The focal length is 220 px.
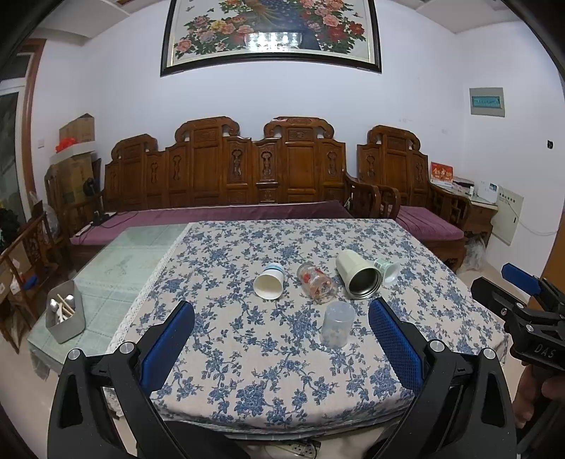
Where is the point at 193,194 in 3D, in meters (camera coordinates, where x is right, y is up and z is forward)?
(-0.679, 0.347, 1.544)

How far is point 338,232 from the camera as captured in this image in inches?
33.70

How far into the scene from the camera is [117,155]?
1413mm

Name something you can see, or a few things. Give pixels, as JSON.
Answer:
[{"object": "clear cup", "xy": [336, 324]}]

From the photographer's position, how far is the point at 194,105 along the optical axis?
1.358 meters

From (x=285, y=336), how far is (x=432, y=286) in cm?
46.0

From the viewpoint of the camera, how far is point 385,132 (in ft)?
4.783

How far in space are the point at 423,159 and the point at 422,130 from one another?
271mm

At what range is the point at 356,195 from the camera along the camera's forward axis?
4.373 feet

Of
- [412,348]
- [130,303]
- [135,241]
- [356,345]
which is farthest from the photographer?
[135,241]

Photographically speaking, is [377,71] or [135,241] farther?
[377,71]

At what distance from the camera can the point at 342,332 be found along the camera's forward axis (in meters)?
0.356

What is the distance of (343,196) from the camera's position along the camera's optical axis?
158.8 cm

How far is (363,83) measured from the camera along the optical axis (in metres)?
1.317

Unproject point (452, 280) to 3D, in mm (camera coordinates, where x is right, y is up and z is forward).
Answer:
(553, -130, 536)

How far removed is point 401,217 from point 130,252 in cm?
149.8

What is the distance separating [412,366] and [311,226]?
852 mm

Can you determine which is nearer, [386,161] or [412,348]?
[412,348]
